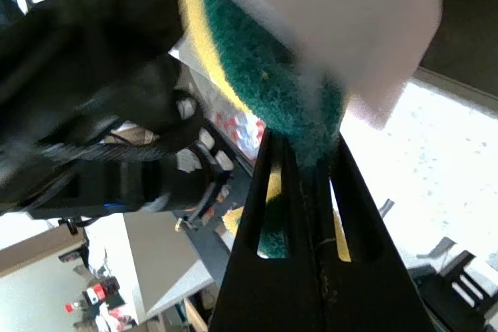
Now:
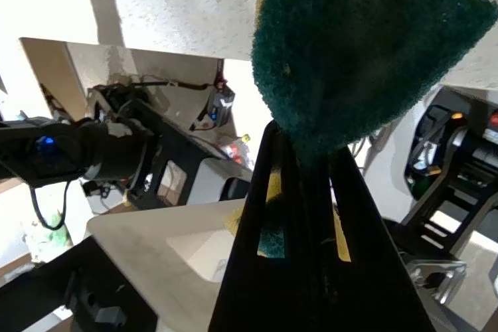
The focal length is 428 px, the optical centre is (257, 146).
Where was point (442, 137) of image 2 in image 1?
hidden
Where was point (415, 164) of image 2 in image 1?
hidden
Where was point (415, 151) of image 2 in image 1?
hidden
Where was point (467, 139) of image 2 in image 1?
out of view
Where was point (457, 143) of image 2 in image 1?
out of view
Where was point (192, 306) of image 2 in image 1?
out of view
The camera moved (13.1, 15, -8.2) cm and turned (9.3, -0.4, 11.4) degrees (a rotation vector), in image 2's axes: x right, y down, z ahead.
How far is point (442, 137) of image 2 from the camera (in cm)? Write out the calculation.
In image 1: hidden, so can't triangulate
Estimated depth ≈ 99.7 cm
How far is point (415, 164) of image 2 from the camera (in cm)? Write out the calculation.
In image 1: hidden, so can't triangulate
Estimated depth ≈ 105.9 cm
